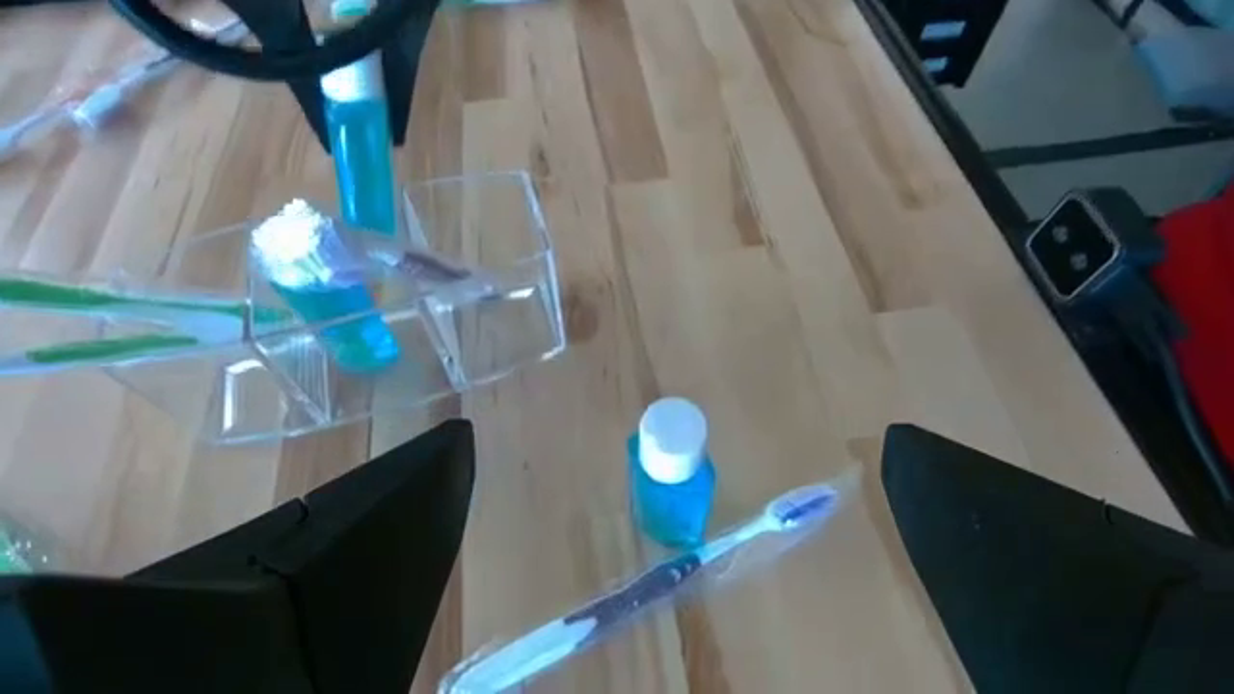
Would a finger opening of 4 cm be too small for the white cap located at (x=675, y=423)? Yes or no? no
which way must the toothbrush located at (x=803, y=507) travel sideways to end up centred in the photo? left
